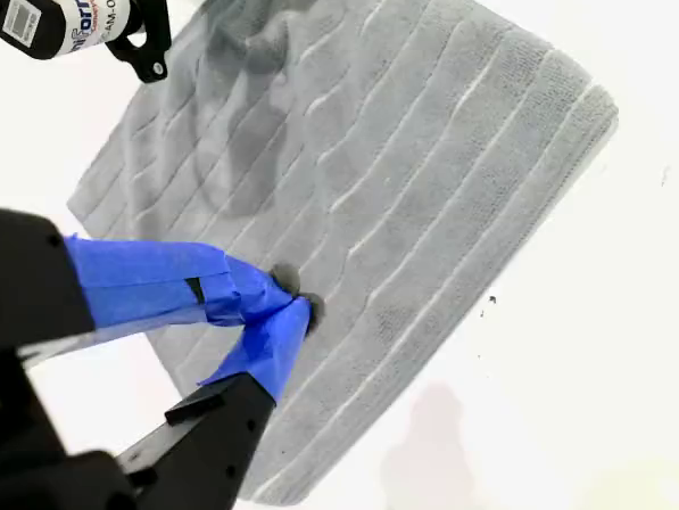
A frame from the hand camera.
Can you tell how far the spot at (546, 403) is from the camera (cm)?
Roughly 21.6 cm
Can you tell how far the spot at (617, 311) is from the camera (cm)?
Roughly 20.6 cm
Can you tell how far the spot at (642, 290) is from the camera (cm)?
Roughly 20.3 cm
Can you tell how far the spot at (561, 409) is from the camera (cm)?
Roughly 21.4 cm
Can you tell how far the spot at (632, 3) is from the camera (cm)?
Roughly 20.2 cm
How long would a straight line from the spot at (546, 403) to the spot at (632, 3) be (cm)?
Roughly 16.4 cm
